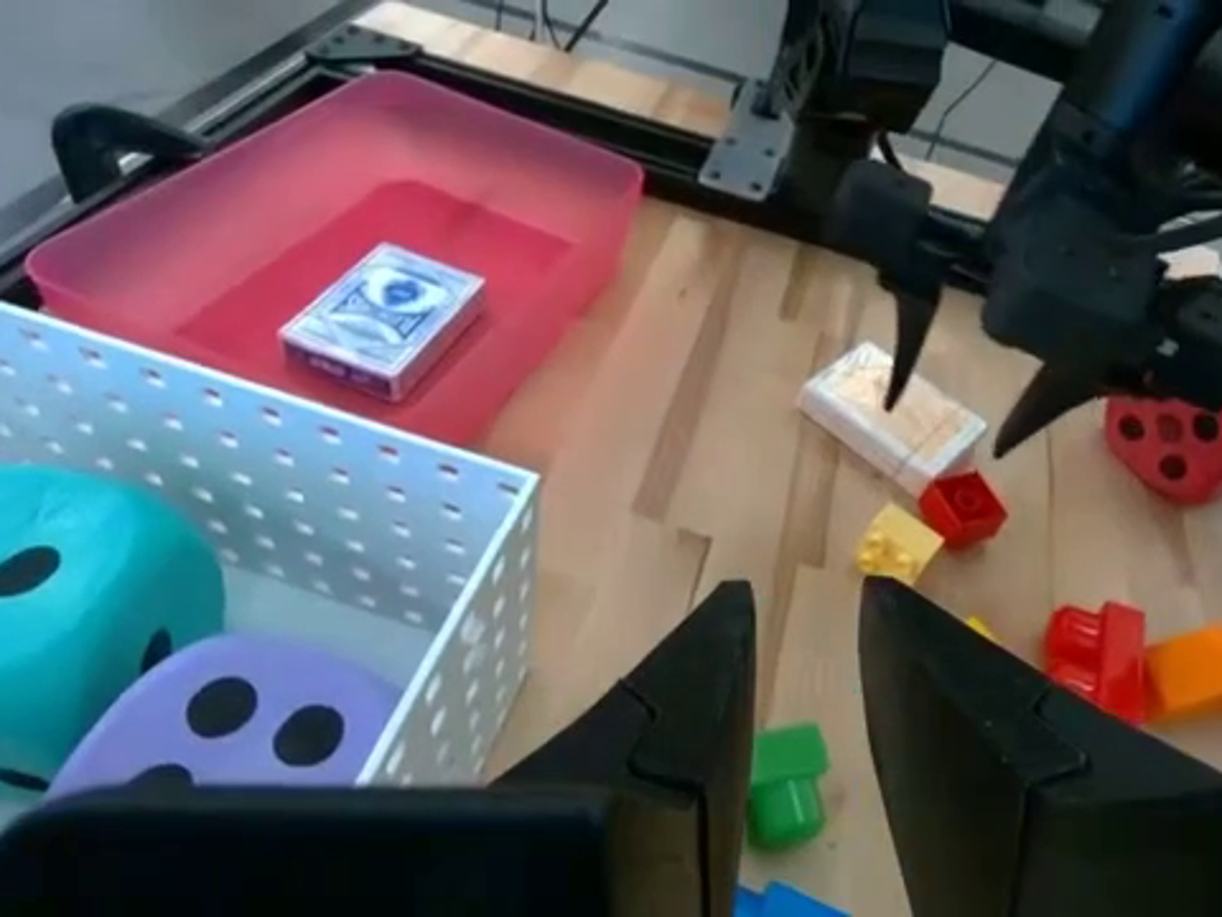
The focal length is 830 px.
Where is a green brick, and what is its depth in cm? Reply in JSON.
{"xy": [787, 778], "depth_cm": 30.6}
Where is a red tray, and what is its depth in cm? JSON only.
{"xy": [464, 166], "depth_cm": 53.4}
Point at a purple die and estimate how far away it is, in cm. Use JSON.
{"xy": [238, 714], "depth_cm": 22.7}
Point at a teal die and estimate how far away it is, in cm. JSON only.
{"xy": [29, 574], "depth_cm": 23.8}
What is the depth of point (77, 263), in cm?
36.8
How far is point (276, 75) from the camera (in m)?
0.575
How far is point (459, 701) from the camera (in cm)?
24.4
